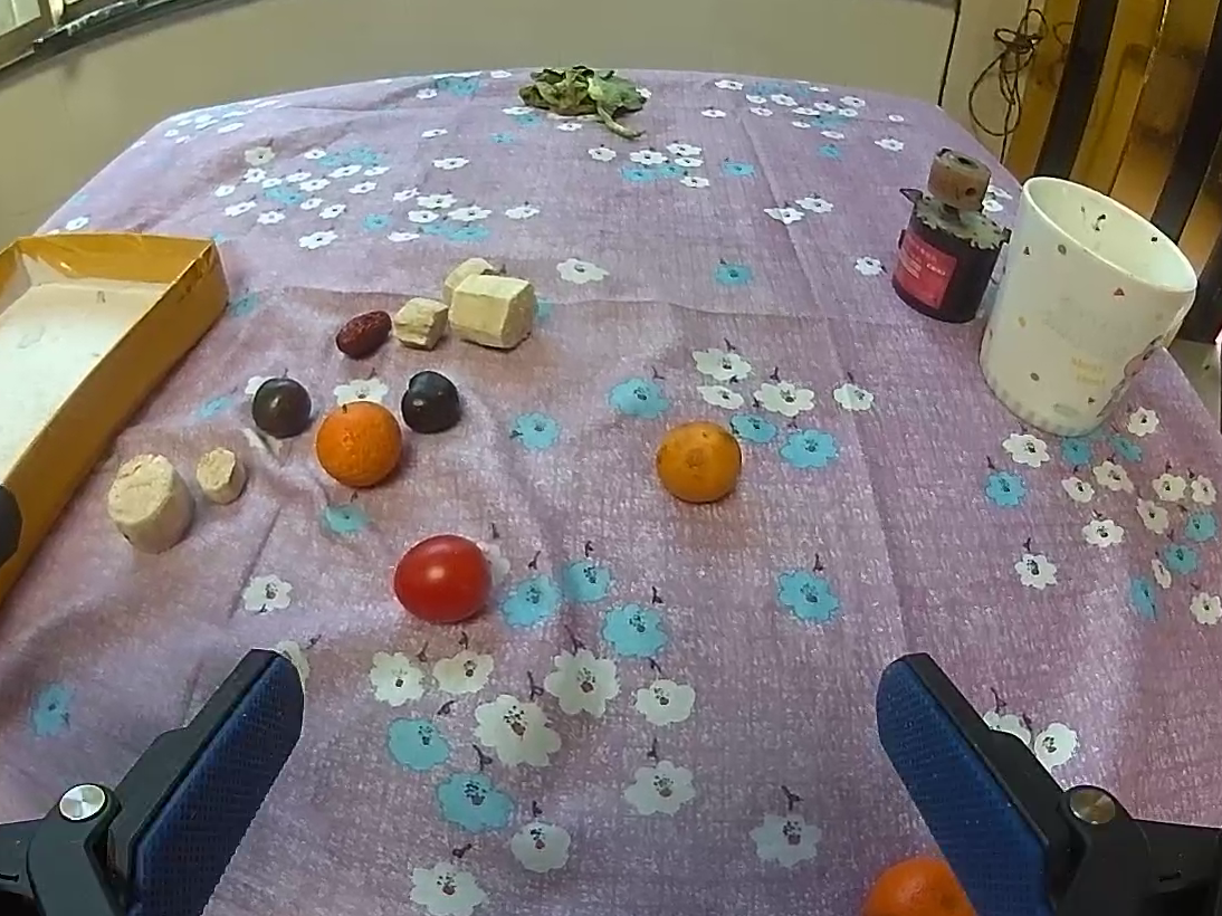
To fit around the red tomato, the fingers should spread 3.2 cm.
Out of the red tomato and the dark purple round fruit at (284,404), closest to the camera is the red tomato.
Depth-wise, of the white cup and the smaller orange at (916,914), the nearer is the smaller orange.
